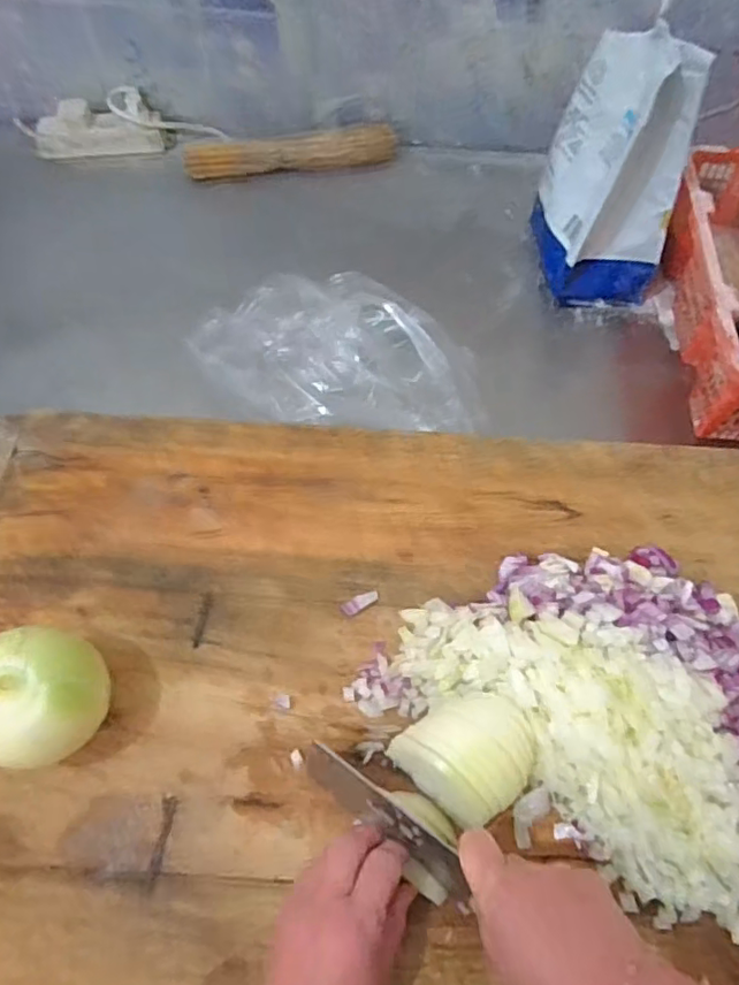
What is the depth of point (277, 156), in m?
0.912
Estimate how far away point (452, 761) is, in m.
0.450
